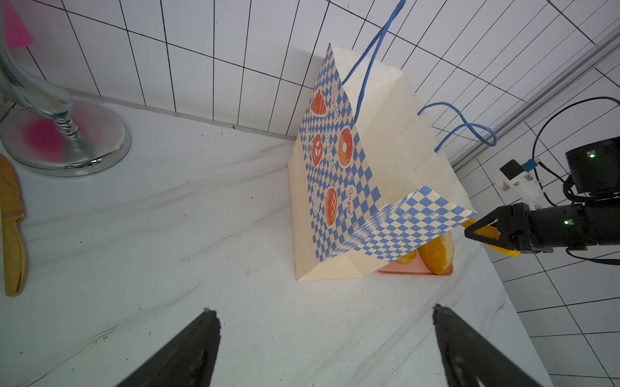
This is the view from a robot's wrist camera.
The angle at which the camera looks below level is 51°.
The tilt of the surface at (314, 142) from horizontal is 88°.
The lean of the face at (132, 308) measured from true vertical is 90°.
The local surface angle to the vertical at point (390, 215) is 5°.
